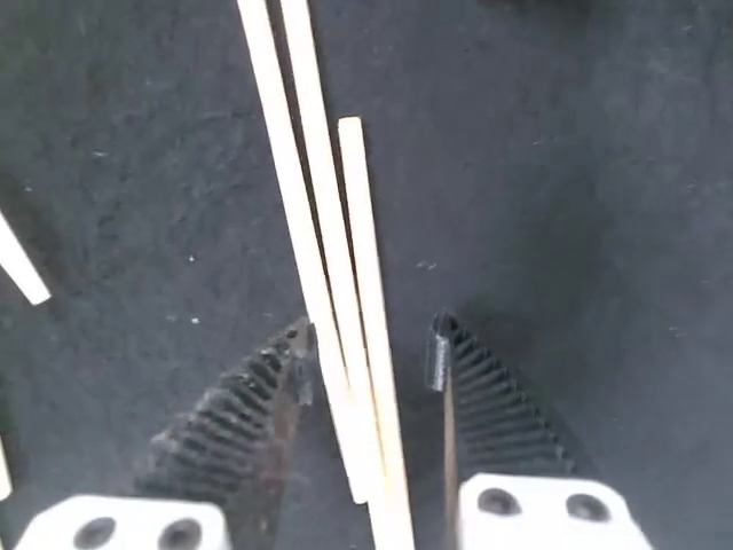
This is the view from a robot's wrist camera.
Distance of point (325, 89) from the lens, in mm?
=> 130
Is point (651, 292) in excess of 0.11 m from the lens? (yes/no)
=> Yes.
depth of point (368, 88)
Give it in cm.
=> 13.2
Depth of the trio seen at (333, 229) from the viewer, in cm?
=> 13.7
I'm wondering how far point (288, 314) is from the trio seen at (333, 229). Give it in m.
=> 0.026
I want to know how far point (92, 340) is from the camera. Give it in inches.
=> 5.3
